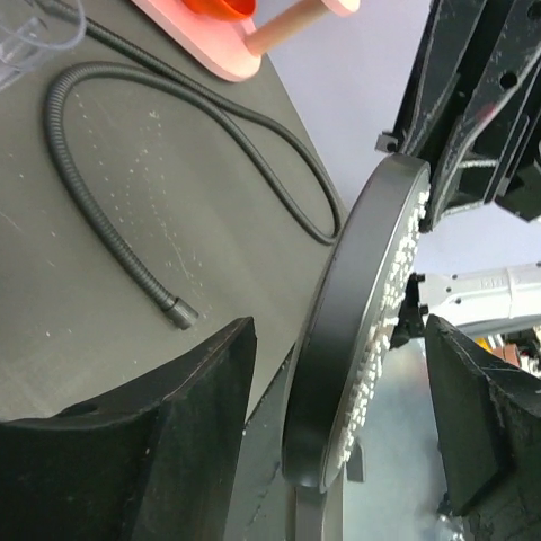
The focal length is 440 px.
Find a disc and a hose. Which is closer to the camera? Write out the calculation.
Disc: at (344, 343), depth ≈ 12.0 cm
Hose: at (158, 76), depth ≈ 47.3 cm
Depths: 12.0 < 47.3
Answer: disc
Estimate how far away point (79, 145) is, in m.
0.379
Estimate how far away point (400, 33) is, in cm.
69.6
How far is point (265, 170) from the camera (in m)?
0.606
